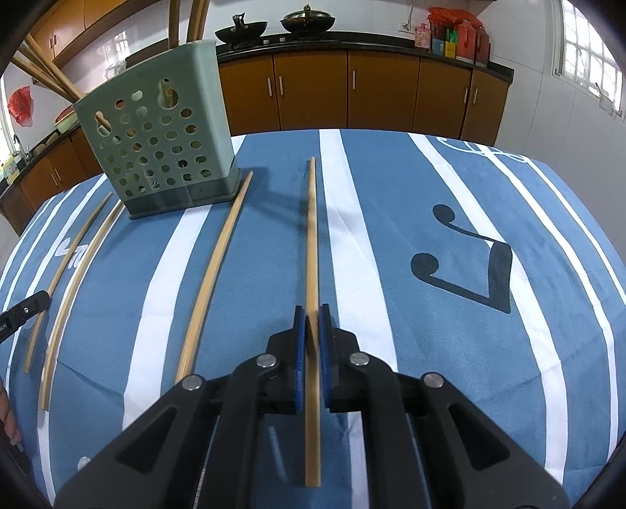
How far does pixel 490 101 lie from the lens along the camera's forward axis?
3.365 feet

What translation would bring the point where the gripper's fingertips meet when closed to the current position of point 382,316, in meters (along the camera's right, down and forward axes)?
(0.039, -0.002, 0.001)

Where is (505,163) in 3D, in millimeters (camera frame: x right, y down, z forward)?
(312, -149, 273)

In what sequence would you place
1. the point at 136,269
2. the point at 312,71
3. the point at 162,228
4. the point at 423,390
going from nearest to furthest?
the point at 423,390 < the point at 136,269 < the point at 162,228 < the point at 312,71

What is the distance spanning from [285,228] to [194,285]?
7.8cm

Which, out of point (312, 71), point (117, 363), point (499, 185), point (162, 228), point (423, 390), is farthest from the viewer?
point (312, 71)

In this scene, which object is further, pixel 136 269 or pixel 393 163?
pixel 393 163

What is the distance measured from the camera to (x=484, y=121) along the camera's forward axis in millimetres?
1150

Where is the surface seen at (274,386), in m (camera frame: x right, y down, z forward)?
(-0.012, 0.043, 0.070)

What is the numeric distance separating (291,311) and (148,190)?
179 millimetres

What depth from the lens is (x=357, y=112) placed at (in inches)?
46.06

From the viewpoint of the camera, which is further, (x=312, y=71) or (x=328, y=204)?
(x=312, y=71)

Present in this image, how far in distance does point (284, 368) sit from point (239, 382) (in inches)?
0.71

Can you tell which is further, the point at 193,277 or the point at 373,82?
the point at 373,82

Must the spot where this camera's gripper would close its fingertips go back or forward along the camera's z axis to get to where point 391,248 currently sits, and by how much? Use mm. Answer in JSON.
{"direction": "forward", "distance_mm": 34}

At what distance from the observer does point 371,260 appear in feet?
0.52

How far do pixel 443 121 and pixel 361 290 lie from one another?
158.8 centimetres

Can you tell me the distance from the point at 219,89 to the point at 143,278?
0.17 meters

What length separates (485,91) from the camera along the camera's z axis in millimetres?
972

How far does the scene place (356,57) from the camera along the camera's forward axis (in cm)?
91.4

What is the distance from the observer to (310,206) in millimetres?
191

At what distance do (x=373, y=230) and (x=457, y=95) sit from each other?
5.105 feet

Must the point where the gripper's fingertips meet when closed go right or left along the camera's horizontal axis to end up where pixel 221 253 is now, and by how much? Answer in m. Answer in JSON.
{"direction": "left", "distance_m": 0.065}

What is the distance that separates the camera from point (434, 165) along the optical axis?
0.25 metres

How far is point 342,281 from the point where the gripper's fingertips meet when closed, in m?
0.03

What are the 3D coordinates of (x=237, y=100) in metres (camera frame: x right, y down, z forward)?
(-0.400, -0.831, 1.050)

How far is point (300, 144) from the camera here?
0.907 feet
